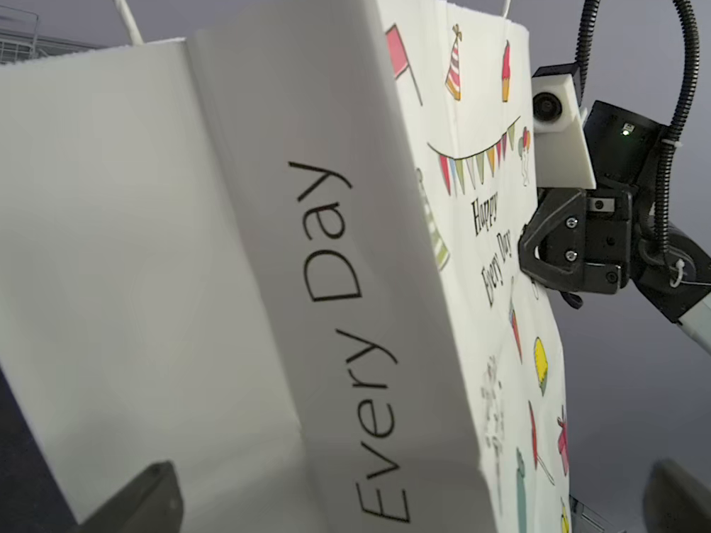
In camera coordinates, the spot at pixel (x=187, y=291) has a depth of 124 millimeters.
The picture puts the spot at pixel (x=493, y=132) at a depth of 176 millimeters.
Measured from the camera, the spot at pixel (x=604, y=180) is 335 millimeters away.
